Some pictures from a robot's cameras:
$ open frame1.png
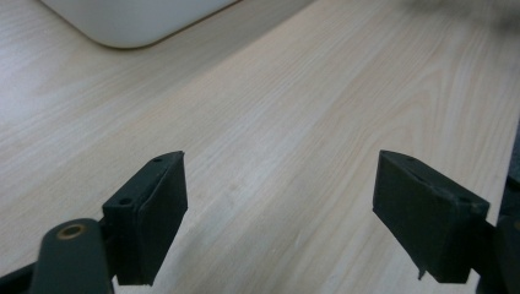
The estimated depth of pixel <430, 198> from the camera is 0.071 metres.
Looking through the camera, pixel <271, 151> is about 0.153 metres away.
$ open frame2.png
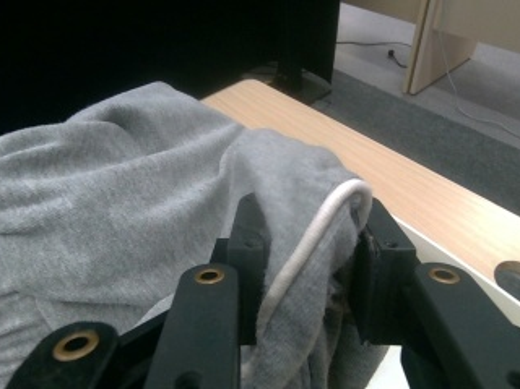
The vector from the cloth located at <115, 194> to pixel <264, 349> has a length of 0.070 metres.
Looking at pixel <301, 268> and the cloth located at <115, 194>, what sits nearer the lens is pixel <301, 268>.
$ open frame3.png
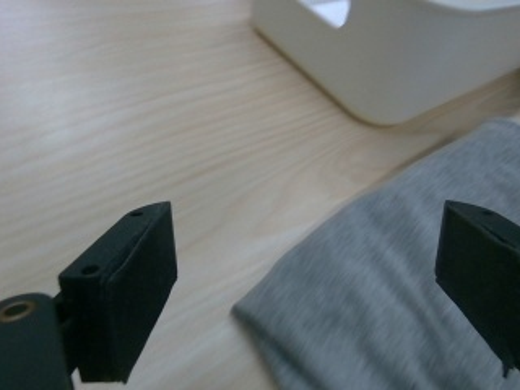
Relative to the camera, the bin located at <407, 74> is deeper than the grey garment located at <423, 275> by 0.033 metres.
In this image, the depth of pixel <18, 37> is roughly 0.264 metres.
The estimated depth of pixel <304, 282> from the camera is 0.177 metres.
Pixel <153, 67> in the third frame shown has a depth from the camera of 0.267 metres.
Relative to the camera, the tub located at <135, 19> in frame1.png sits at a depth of 0.159 metres.
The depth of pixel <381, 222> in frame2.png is 0.088 metres.
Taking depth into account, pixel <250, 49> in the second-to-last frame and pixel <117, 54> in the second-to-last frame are 0.586 metres apart.
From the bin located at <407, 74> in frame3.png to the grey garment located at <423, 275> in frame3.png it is 0.128 metres.
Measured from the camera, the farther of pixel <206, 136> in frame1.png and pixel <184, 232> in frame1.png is pixel <206, 136> in frame1.png.
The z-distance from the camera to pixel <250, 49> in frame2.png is 1.416 metres.
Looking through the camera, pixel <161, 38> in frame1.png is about 0.183 metres away.
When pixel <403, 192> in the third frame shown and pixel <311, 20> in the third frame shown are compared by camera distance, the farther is pixel <311, 20> in the third frame shown.
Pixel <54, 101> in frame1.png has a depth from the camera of 0.151 metres.
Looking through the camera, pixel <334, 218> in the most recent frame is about 0.203 metres away.
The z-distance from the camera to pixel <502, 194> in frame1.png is 0.158 metres.
